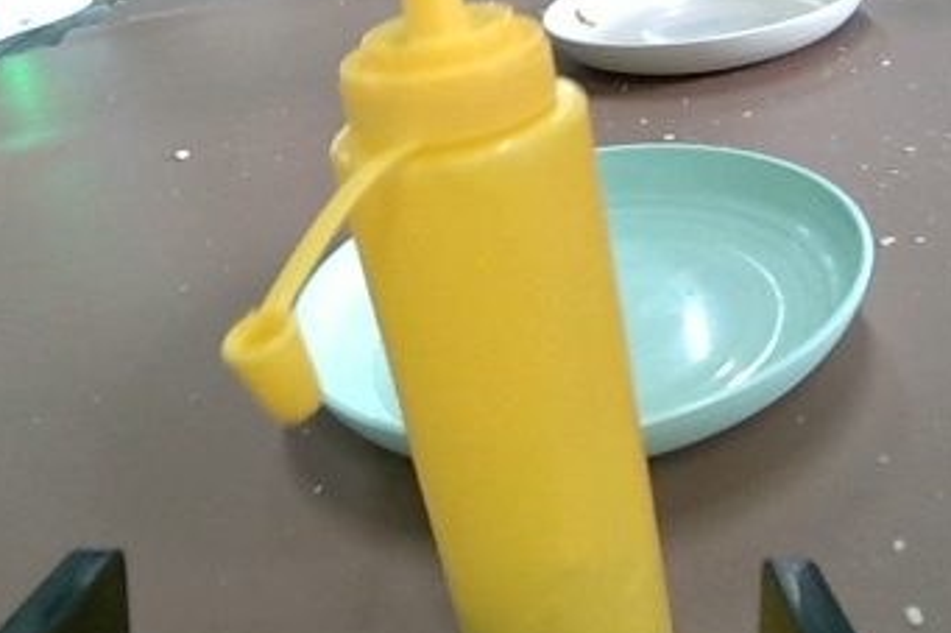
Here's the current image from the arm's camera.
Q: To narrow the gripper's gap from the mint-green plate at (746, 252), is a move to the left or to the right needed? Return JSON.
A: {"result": "right"}
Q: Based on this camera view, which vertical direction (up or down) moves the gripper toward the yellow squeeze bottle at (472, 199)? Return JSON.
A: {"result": "up"}
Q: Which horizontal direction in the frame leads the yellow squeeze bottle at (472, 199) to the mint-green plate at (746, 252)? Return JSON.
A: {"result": "right"}
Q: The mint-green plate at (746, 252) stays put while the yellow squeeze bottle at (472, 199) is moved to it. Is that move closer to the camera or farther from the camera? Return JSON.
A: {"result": "farther"}
